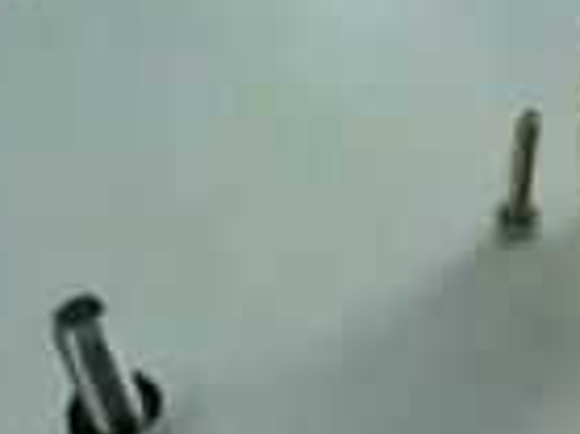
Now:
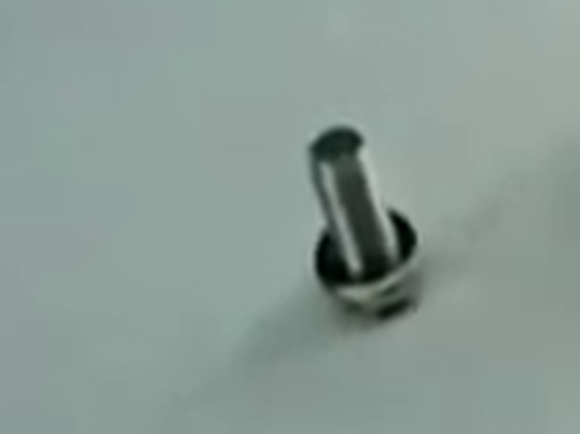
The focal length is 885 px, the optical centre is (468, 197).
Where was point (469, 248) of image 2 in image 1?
[217, 409]
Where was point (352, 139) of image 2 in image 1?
[95, 307]
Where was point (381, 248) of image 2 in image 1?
[128, 411]
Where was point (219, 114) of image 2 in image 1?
out of view
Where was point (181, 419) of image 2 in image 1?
out of view
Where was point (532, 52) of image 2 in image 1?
[282, 210]
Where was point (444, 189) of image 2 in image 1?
[195, 349]
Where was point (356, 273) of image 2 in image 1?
out of view
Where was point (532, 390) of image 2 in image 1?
out of view
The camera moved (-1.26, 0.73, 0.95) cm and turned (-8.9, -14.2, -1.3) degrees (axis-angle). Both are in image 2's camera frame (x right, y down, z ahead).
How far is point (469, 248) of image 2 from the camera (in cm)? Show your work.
Same point in image 1: (217, 409)
Lens distortion: too large to triangulate
Depth by eye ≈ 31.3 cm
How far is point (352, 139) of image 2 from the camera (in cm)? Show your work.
Same point in image 1: (95, 307)
Lens distortion: too large to triangulate
Depth by eye ≈ 26.0 cm
